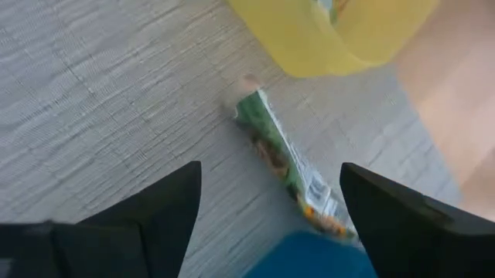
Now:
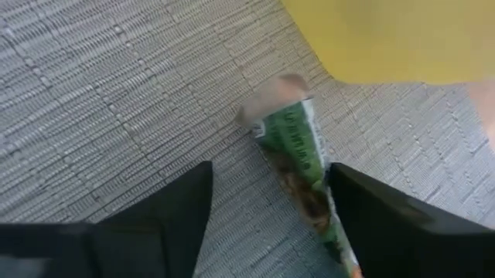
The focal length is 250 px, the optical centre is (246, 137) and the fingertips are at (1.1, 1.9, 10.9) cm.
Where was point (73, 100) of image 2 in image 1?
[108, 101]
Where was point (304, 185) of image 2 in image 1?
[267, 146]
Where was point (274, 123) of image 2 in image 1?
[242, 107]
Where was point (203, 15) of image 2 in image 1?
[191, 37]
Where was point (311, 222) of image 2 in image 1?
[275, 172]
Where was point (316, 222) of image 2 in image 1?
[279, 171]
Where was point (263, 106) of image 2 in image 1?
[235, 97]
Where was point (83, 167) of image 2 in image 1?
[117, 144]
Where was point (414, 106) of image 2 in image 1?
[354, 90]
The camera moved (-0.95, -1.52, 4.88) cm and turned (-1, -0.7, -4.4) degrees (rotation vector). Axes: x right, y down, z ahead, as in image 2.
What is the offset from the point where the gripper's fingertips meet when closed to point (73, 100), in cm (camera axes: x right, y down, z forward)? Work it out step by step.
In image 1: (108, 101)
Lens distortion: small
With the camera's turn undone = (108, 101) rotated by (1, 0.7, 4.4) degrees = (115, 86)
Shift in x = 115 - 73 = 42 px
Pixels from centre = 115 - 246 = -131 px
Depth = (focal length * move right - pixels from centre * move ahead) / shift = (250 * (-0.95) - (-131) * 4.88) / 42 = (-237.5 - (-639.28)) / 42 = 401.78 / 42 = 9.6 cm
Right of the camera = (x - centre x) * depth / focal length = (73 - 246) * 9.6 / 250 = -6.6 cm
Down from the camera = (y - centre y) * depth / focal length = (100 - 137) * 9.6 / 250 = -1.4 cm
Offset = (right, down, depth) - fingertips = (-6.6, -1.4, 9.6) - (1.1, 1.9, 10.9) = (-7.7, -3.3, -1.3) cm
Would closing now pinch that exact spot? no
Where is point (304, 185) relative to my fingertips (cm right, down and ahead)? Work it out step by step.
In image 1: (267, 146)
Lens distortion: small
With the camera's turn undone = (267, 146) rotated by (1, 0.7, 4.4) degrees = (269, 143)
Shift in y = 143 - 185 = -42 px
Pixels from centre = 143 - 137 = 6 px
Depth = (focal length * move down - pixels from centre * move ahead) / shift = (250 * (-1.52) - 6 * 4.88) / (-42) = (-380 - 29.28) / (-42) = -409.28 / (-42) = 9.7 cm
Right of the camera = (x - centre x) * depth / focal length = (304 - 246) * 9.7 / 250 = 2.3 cm
Down from the camera = (y - centre y) * depth / focal length = (185 - 137) * 9.7 / 250 = 1.9 cm
Offset = (right, down, depth) - fingertips = (2.3, 1.9, 9.7) - (1.1, 1.9, 10.9) = (1.2, 0.0, -1.2) cm
Would closing now pinch that exact spot? yes
